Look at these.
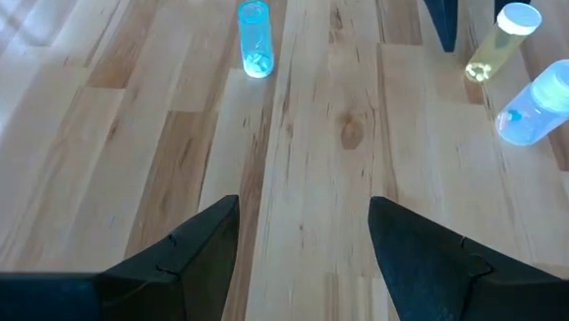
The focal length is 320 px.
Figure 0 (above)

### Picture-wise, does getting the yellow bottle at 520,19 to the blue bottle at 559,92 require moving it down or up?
Down.

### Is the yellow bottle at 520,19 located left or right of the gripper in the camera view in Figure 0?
Right.

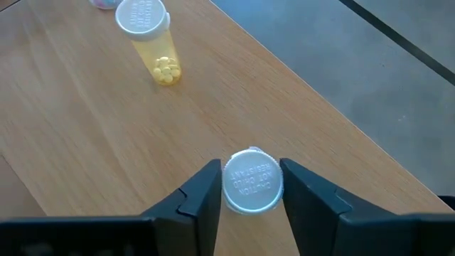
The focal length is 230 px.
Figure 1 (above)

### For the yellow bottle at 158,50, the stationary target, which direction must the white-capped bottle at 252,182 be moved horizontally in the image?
Left.

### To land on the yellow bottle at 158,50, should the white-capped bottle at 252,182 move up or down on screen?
Up.

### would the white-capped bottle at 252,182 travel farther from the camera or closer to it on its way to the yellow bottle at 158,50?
Farther.

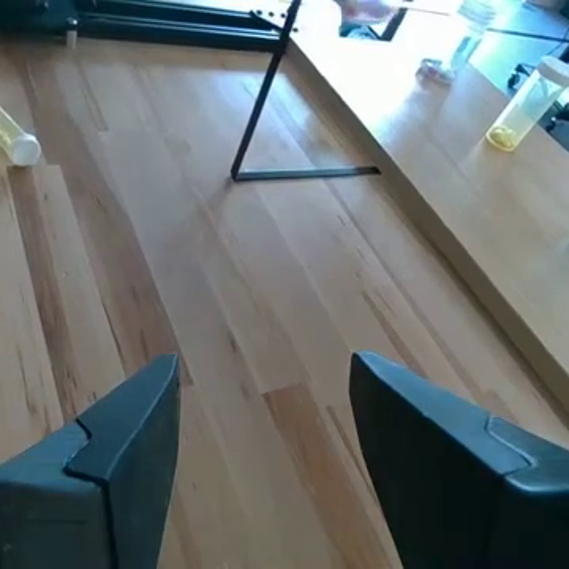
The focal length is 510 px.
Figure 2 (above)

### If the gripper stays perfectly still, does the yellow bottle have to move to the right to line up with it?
Yes.

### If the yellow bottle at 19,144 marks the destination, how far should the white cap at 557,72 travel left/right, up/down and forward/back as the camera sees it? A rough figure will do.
40 centimetres to the left / 3 centimetres down / 8 centimetres forward.

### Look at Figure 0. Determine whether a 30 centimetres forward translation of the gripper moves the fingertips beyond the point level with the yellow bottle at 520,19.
Yes.

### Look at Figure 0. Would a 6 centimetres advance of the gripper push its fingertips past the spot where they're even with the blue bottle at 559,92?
No.

